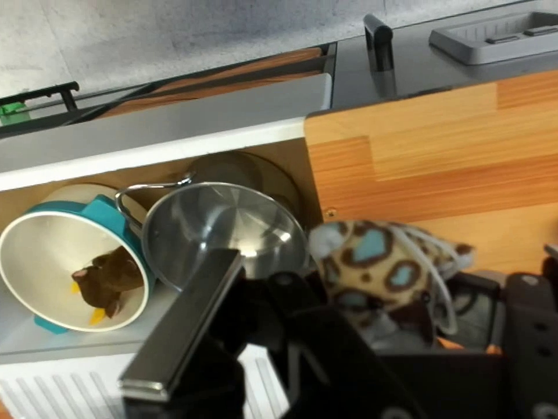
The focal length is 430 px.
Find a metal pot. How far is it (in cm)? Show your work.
Position in the image: (228, 207)
Endpoints: (141, 231), (300, 205)
Apparent size = √((300 - 141)² + (231 - 205)²) = 161 px
True size ≈ 12.9 cm
Depth = focal length · true size / apparent size = 430 · 12.9 / 161 = 34.5 cm
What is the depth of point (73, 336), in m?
0.40
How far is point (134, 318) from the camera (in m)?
0.38
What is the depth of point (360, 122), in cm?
26.0
